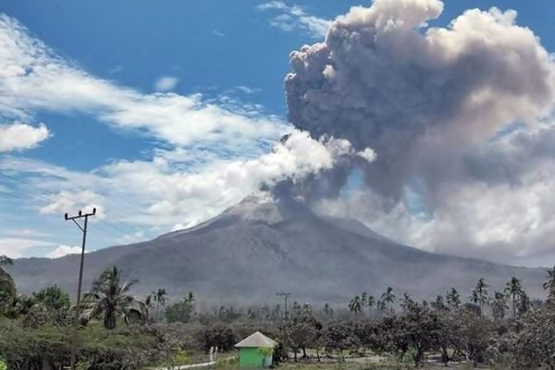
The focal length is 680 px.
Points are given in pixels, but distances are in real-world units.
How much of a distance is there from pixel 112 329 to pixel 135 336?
92.7 inches

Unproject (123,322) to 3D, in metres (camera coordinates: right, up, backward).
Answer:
(-12.86, -11.47, -56.62)

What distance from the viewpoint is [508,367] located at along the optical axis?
38.6 meters

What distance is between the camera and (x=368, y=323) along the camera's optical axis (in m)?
72.2

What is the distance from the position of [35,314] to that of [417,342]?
1329 inches

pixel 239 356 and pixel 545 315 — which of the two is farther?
pixel 239 356

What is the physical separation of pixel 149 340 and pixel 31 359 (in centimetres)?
791

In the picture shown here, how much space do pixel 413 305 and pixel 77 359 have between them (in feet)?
108

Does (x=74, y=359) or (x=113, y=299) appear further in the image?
(x=113, y=299)

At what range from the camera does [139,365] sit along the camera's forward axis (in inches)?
1715

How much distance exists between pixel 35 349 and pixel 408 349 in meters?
36.1

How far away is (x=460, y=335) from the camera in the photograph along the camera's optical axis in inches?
2469

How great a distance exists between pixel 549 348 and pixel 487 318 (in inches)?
1462

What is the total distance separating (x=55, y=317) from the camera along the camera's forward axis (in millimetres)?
47750

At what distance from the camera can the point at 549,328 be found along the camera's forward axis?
33.9 metres

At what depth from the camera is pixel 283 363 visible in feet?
220

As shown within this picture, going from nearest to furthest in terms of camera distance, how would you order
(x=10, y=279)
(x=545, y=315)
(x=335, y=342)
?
(x=545, y=315) → (x=10, y=279) → (x=335, y=342)

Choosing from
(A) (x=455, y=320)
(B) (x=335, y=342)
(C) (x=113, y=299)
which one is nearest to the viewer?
(C) (x=113, y=299)

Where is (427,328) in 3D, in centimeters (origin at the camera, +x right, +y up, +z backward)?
(1339, -1281, -6041)

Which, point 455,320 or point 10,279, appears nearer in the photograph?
point 10,279

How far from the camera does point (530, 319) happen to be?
120ft

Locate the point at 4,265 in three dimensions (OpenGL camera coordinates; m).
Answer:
(-17.83, -5.22, -44.25)

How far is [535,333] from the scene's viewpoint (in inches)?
1358
